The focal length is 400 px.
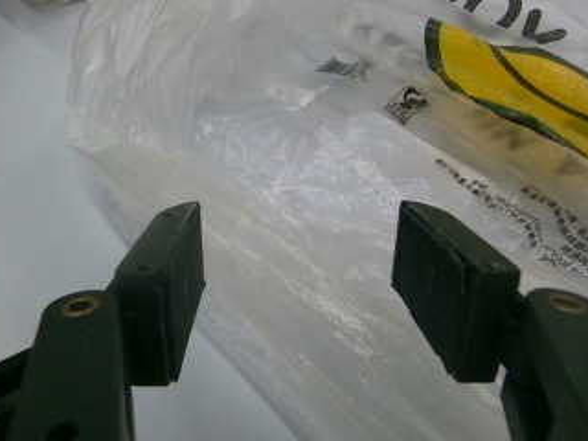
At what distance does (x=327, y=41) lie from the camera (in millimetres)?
225

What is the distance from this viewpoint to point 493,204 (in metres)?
0.169

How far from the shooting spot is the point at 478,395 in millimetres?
127

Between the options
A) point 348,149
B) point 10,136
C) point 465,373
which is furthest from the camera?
point 10,136

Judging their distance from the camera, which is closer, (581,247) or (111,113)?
(581,247)

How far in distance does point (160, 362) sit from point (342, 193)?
4.88 inches

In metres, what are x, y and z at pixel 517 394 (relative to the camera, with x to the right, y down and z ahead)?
(0.040, 0.031, 0.073)

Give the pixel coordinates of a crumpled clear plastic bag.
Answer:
(366, 184)

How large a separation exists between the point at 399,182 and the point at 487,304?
110mm

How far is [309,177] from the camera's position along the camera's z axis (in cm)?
18.7

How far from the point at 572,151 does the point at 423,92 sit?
0.068m

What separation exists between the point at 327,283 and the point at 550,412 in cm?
9.7

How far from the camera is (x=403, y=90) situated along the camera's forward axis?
0.199 metres

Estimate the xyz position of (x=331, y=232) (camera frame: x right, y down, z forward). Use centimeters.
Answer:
(1.6, 0.5, 17.0)

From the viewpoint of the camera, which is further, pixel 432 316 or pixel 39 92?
pixel 39 92

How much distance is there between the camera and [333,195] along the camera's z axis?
18.1cm

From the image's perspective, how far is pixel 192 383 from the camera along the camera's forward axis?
0.487ft

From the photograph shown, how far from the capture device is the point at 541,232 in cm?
16.0
